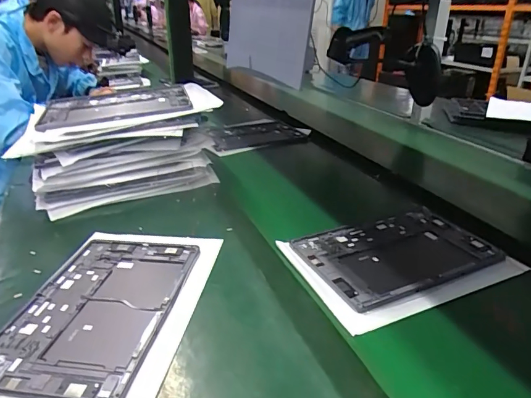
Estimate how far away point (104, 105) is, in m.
0.75
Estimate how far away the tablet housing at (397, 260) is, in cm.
57.9
